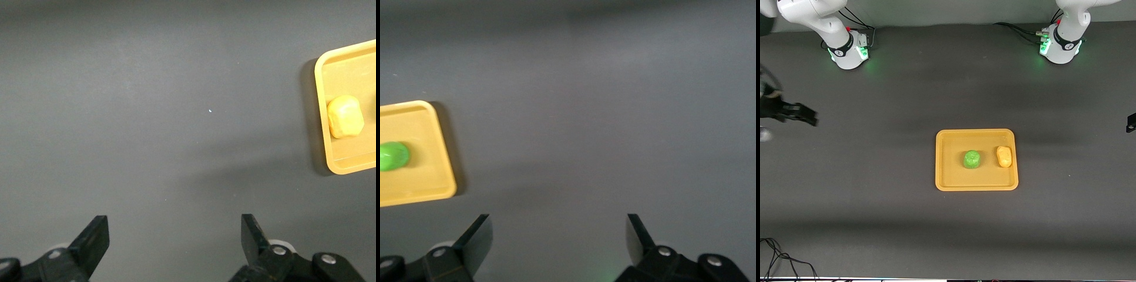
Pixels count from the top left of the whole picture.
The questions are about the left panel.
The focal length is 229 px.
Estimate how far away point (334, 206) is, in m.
0.538
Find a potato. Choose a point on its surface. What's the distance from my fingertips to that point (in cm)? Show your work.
Where the fingertips would meet: at (175, 229), depth ≈ 16.4 cm
Potato: at (346, 116), depth ≈ 44.5 cm
Ahead = object depth - fingertip depth = 44.5 - 16.4 = 28.1 cm
Right of the fingertips ≈ 31.9 cm
Down from the fingertips ≈ -11.5 cm
Straight-line distance = sqrt(ahead^2 + right^2 + down^2) = sqrt(28.1^2 + 31.9^2 + (-11.5)^2) = 44.0 cm
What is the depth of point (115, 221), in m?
0.534
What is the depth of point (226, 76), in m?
0.477
